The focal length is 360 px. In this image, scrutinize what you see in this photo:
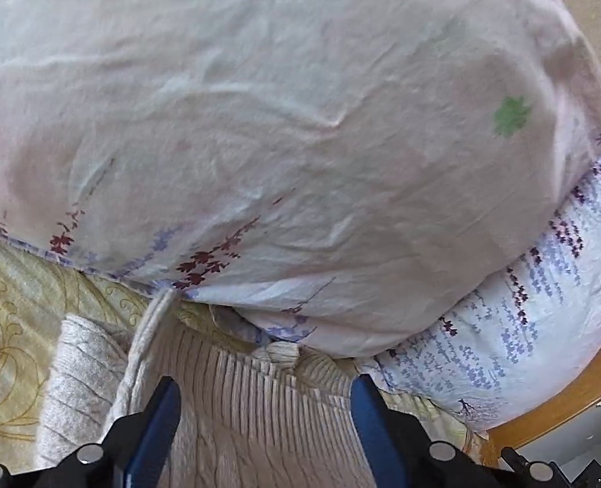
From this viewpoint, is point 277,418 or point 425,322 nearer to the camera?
point 277,418

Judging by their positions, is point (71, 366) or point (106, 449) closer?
point (106, 449)

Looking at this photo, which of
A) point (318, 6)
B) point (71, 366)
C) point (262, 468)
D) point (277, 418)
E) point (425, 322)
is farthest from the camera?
point (425, 322)

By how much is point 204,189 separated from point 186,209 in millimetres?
12

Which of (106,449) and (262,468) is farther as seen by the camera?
(262,468)

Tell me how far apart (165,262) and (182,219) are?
0.03 meters

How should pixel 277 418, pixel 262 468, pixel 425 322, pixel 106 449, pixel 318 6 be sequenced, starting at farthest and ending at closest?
1. pixel 425 322
2. pixel 277 418
3. pixel 262 468
4. pixel 318 6
5. pixel 106 449

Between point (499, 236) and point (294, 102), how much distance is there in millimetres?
168

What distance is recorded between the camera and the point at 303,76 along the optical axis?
10.1cm

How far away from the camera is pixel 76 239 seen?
0.13 metres

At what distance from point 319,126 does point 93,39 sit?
7.5 cm

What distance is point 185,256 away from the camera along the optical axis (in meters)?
0.15

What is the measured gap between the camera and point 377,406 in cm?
9.4

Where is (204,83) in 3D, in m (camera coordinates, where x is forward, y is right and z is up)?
(0.095, -0.027, 0.048)

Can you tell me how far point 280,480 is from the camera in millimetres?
153

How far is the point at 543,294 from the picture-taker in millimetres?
323

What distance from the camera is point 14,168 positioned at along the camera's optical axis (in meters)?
0.09

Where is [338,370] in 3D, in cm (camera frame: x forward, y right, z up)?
(28.3, 3.3, -10.4)

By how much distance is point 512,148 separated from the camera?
14.9 centimetres

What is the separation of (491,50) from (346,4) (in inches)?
2.44

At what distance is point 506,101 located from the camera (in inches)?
5.02

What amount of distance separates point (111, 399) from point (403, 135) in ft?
0.49

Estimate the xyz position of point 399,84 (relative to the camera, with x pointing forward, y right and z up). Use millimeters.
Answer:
(110, 34, 54)
